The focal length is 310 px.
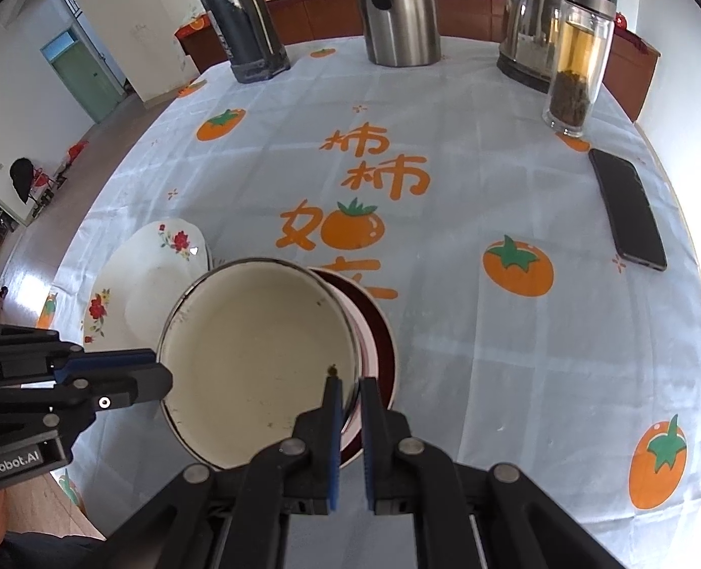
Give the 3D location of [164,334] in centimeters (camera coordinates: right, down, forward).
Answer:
(-10.0, 2.5, 14.4)

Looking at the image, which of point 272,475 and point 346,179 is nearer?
point 272,475

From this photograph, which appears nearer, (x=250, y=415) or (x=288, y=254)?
(x=250, y=415)

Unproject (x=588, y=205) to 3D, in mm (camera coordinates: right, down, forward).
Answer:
(246, -88, 245)

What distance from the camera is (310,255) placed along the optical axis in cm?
26.9

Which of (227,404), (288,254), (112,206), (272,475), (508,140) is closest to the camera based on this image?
(272,475)

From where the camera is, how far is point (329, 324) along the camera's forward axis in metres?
0.155

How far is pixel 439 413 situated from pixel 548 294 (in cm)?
13.2

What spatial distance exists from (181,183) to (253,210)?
16.5 cm

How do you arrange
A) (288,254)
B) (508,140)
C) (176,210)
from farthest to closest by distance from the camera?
(176,210) > (508,140) > (288,254)

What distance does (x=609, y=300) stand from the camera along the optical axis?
0.199m

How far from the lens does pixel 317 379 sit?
0.161m

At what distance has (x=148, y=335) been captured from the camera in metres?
0.249

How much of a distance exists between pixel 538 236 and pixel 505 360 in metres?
0.121

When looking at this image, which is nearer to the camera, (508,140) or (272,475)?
(272,475)

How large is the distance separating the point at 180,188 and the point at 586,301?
19.11 inches

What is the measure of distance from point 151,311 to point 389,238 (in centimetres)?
24.0

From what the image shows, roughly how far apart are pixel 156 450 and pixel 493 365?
293 millimetres

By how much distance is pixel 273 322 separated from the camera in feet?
0.564

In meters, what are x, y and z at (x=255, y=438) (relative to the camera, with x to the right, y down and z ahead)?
(-0.052, 0.083, 0.148)

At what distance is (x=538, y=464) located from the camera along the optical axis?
15.9cm

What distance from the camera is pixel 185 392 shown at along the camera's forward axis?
5.64 inches

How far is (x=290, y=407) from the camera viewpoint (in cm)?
16.1
